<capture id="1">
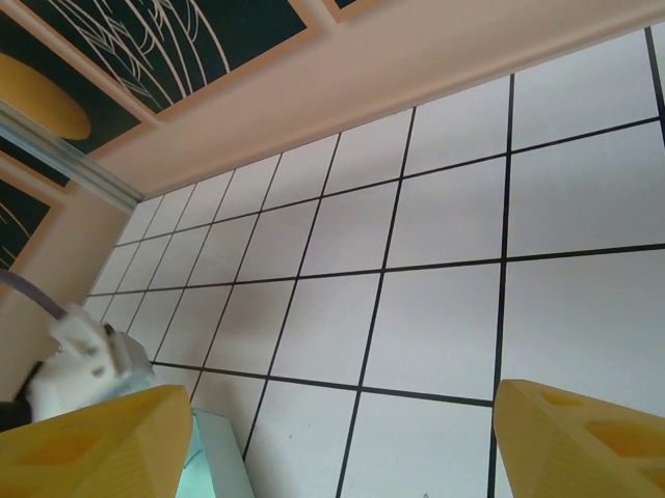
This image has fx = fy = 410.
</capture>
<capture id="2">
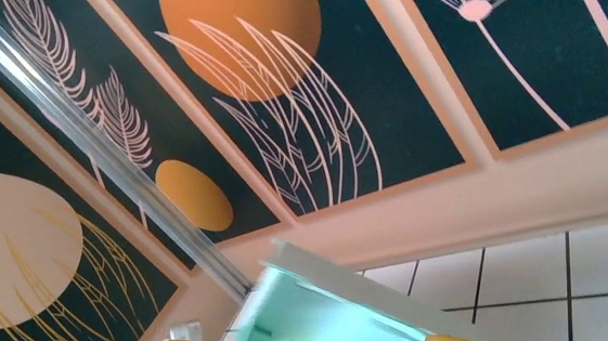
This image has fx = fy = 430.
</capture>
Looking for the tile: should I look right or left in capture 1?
Right
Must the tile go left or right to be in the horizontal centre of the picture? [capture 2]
Left
